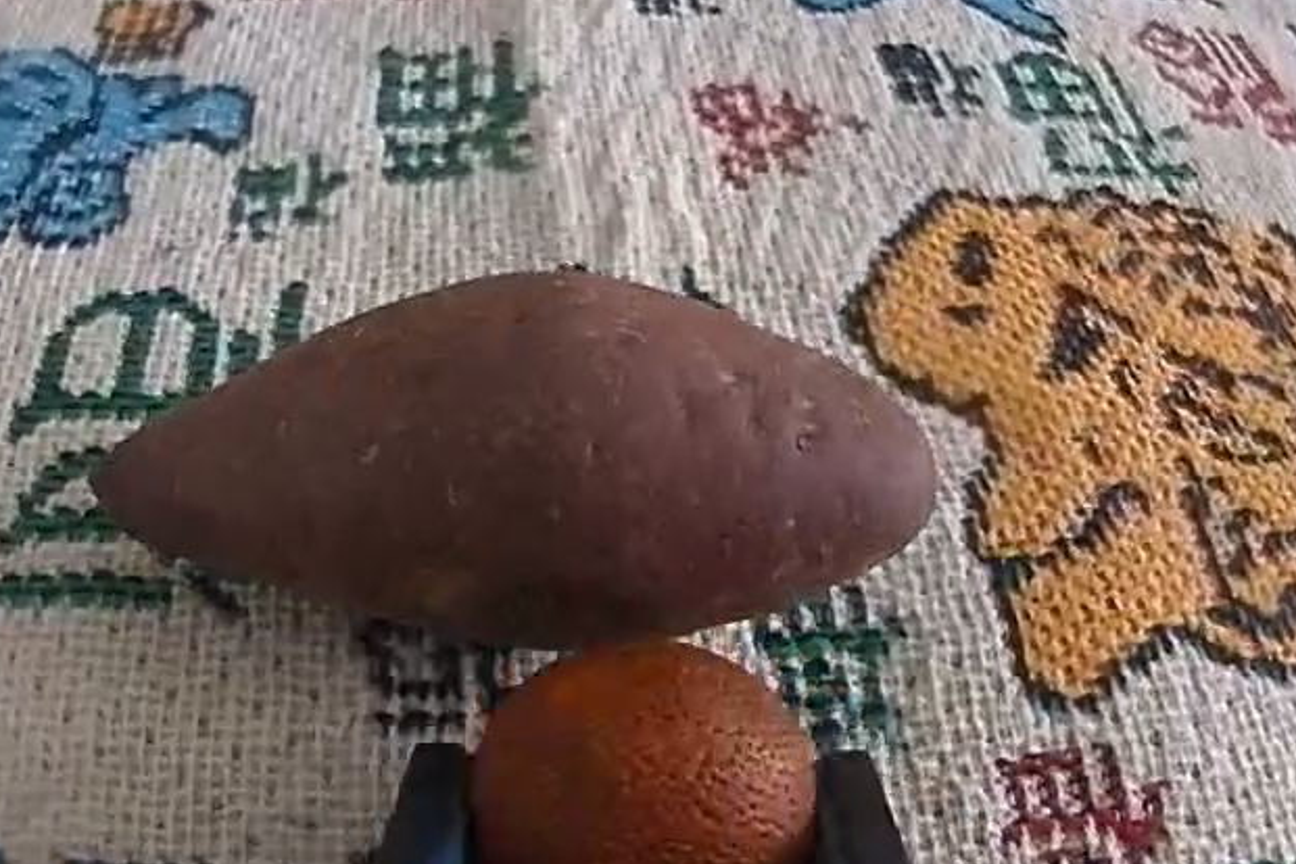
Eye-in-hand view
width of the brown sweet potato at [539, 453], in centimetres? About 3.7 centimetres.
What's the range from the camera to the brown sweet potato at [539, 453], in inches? It's roughly 4.7 inches from the lens.
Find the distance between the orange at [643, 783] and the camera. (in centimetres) The camera is 10.5 centimetres from the orange at [643, 783].
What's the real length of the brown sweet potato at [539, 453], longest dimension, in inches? It comes to about 3.4 inches.
